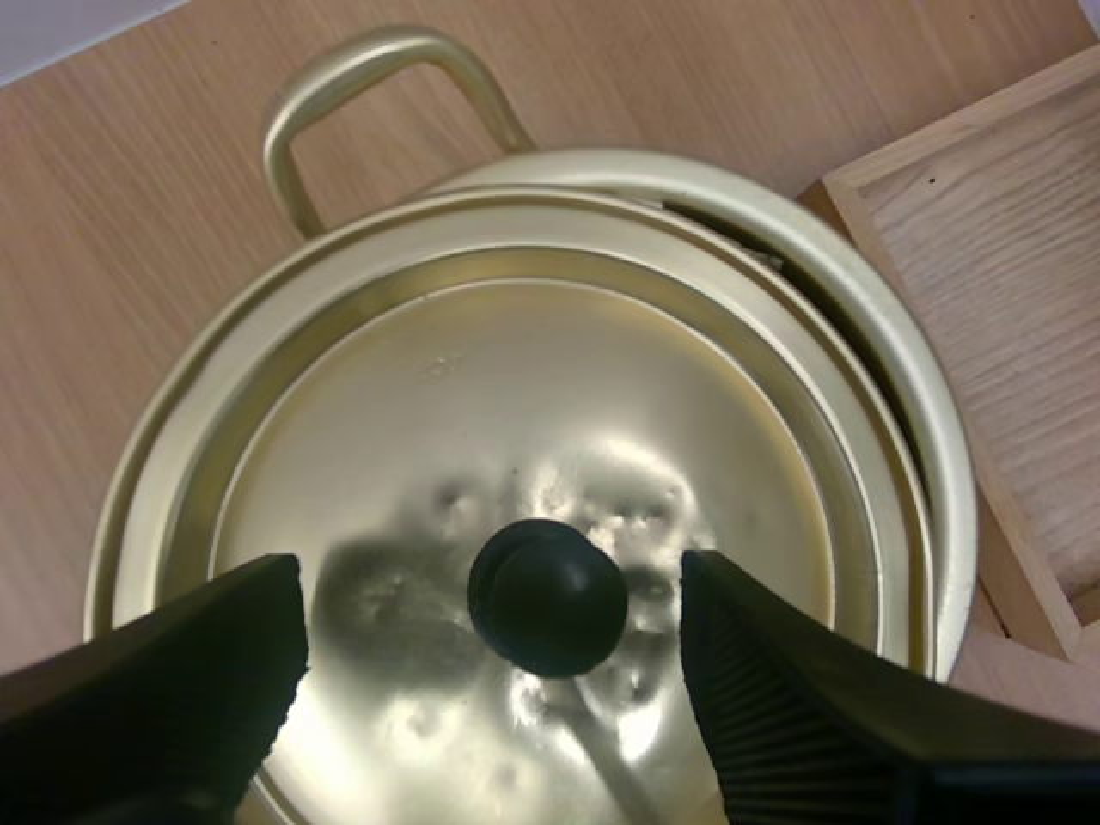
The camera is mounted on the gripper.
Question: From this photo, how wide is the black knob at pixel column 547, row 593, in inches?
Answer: I'd put it at 1.2 in.

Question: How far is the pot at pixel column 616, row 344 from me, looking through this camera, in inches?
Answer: 5.9 in, roughly.

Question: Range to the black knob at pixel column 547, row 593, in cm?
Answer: Somewhere near 11.7 cm.

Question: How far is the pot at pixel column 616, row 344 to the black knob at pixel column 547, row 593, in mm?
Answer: Close to 59 mm.

